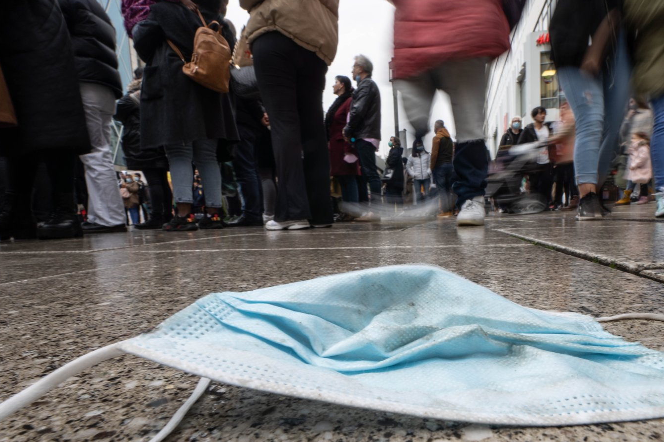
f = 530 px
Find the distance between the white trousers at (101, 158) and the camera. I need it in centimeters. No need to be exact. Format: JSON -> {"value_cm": 332}
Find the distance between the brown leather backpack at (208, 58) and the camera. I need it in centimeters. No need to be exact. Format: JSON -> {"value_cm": 270}
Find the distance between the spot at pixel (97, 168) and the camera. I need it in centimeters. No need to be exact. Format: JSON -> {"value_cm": 334}
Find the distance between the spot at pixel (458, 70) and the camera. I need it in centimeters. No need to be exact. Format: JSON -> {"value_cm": 221}
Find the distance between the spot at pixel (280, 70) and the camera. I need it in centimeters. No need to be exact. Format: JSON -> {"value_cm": 245}
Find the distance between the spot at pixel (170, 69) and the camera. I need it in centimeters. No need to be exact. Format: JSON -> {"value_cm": 276}
